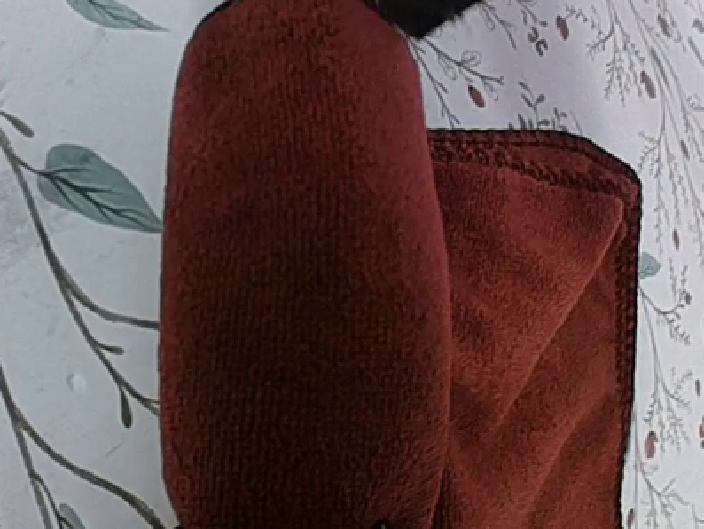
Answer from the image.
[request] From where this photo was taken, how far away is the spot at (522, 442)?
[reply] Roughly 14.9 cm from the viewpoint.
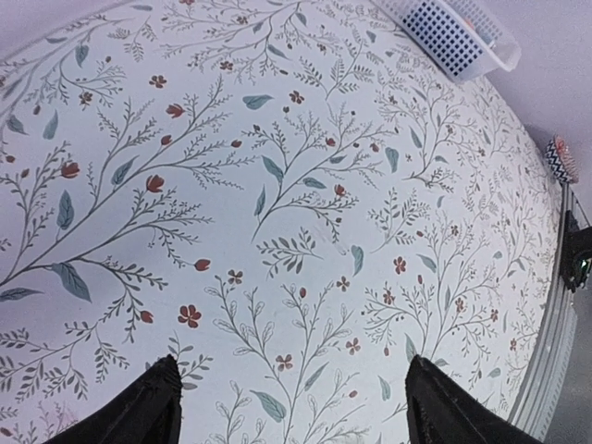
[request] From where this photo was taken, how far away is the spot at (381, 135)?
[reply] Roughly 34.3 cm from the viewpoint.
